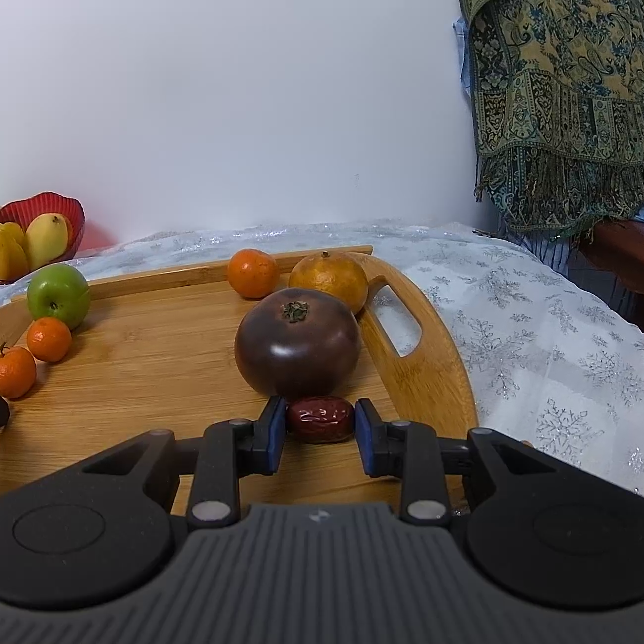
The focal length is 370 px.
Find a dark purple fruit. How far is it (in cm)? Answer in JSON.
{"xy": [296, 342], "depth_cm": 16.9}
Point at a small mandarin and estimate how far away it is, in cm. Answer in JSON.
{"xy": [252, 273], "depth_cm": 27.6}
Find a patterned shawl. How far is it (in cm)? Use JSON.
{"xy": [573, 109], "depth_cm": 47.7}
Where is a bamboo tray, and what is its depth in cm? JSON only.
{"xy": [152, 357], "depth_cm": 22.8}
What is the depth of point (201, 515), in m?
0.06
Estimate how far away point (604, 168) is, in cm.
49.6
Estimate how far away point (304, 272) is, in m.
0.24
